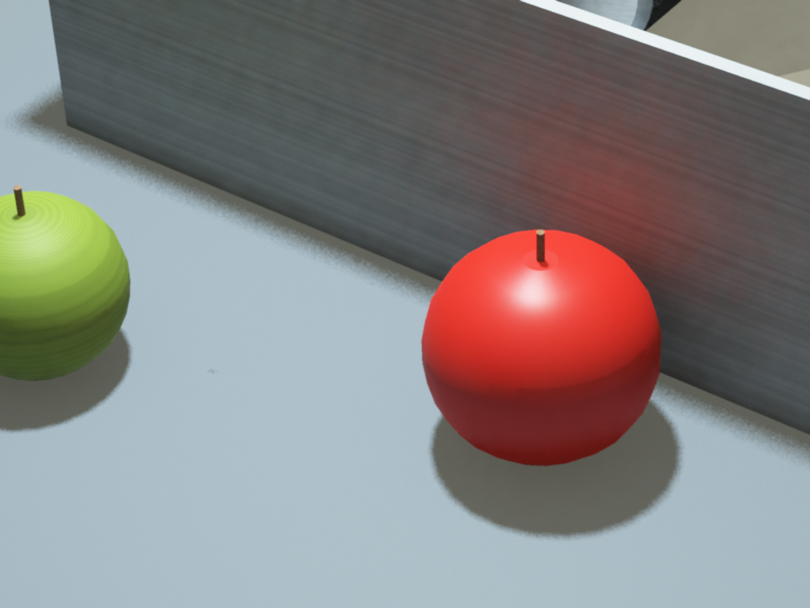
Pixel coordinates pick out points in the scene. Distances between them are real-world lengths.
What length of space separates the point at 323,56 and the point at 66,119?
0.466 ft

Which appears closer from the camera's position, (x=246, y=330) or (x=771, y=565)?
(x=771, y=565)

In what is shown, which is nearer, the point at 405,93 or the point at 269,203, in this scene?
the point at 405,93

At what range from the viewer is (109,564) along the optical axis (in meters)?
0.744

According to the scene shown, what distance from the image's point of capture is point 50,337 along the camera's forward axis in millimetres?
780

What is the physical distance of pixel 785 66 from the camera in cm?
93.2

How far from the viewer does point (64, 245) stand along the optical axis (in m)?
0.780

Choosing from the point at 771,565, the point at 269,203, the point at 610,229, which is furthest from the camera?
the point at 269,203

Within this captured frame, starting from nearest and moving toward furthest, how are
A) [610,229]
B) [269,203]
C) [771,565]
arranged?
[771,565], [610,229], [269,203]

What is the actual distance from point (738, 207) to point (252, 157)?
19.7cm

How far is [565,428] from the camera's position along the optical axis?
735 millimetres

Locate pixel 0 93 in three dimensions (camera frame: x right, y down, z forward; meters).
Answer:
(-0.150, -0.078, 0.943)

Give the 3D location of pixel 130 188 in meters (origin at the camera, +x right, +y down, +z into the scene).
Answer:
(-0.097, -0.041, 0.892)

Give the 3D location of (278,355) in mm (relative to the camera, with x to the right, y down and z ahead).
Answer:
(-41, 17, 816)

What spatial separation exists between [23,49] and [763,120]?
35.2cm

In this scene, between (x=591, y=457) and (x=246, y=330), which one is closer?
(x=591, y=457)

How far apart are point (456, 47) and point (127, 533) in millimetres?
179

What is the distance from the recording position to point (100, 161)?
90.6 centimetres

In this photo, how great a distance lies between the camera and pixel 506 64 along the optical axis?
2.529 feet

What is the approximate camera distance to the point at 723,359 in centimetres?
78.2

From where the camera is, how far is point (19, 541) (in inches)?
29.65

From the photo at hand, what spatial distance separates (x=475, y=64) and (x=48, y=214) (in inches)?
5.52

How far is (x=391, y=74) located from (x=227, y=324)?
10.0 cm
